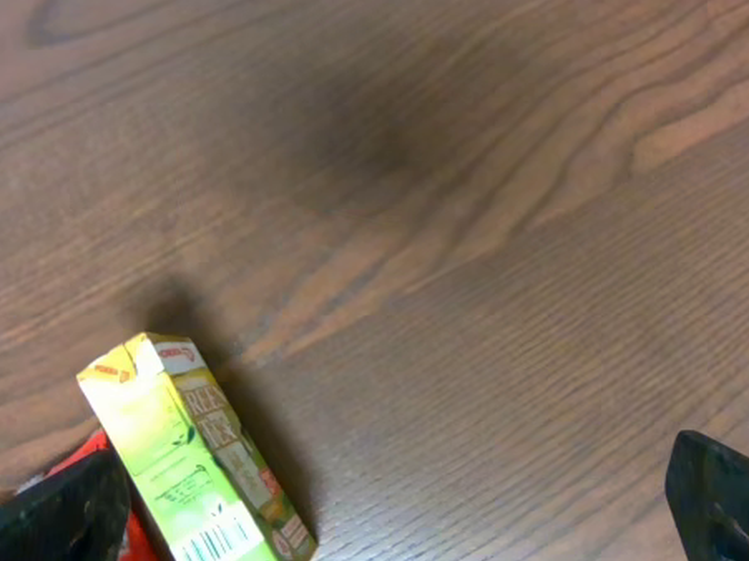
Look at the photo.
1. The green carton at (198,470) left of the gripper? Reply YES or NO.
YES.
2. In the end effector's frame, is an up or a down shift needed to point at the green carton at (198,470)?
Down.
